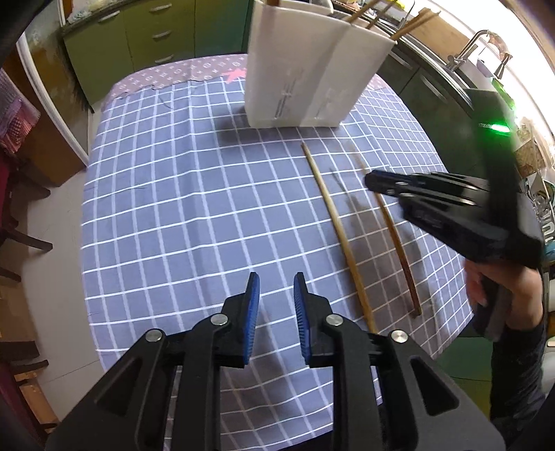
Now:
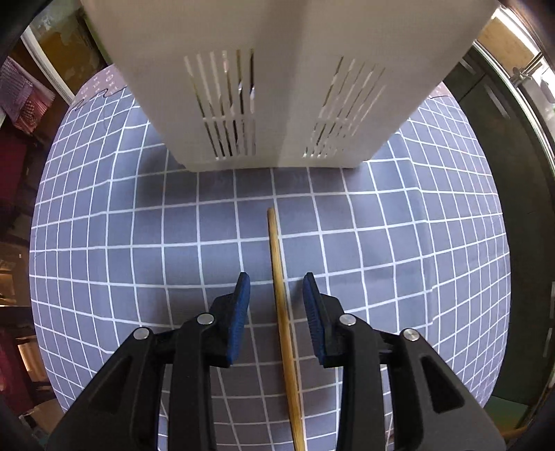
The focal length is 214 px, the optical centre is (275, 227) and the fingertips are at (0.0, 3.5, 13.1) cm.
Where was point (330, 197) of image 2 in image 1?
[329, 139]
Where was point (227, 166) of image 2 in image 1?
[274, 125]
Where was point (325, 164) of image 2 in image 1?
[322, 124]
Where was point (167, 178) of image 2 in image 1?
[238, 131]
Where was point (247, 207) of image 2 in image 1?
[290, 143]
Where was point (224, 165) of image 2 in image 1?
[273, 124]
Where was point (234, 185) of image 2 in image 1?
[280, 134]
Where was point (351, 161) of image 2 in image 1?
[335, 122]
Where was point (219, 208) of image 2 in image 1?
[275, 144]
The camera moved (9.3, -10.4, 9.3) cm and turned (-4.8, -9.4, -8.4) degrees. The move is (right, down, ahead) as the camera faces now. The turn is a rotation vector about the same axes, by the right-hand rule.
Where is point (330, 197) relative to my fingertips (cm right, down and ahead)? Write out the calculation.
Match in image 1: (329, 139)
Lens distortion: too large to triangulate
Estimated depth ≈ 14.6 cm
Right of the camera = (x − centre x) × depth / focal length = (330 − 275) × 14.6 / 214 = 3.8 cm
Down from the camera = (y − centre y) × depth / focal length = (197 − 227) × 14.6 / 214 = -2.0 cm
Offset = (right, down, depth) − fingertips = (3.8, -2.0, 14.6) − (0.0, 3.5, 13.1) = (3.8, -5.5, 1.5) cm
If I closed now, would that point be between the fingertips? no
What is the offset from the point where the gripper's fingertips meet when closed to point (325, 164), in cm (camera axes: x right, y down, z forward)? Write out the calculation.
Match in image 1: (322, 124)
Lens distortion: too large to triangulate
Estimated depth ≈ 14.3 cm
Right of the camera ≈ 3.5 cm
Down from the camera ≈ -4.4 cm
Offset = (right, down, depth) − fingertips = (3.5, -4.4, 14.3) − (0.0, 3.5, 13.1) = (3.5, -7.9, 1.2) cm
If I closed now, would that point be between the fingertips? no
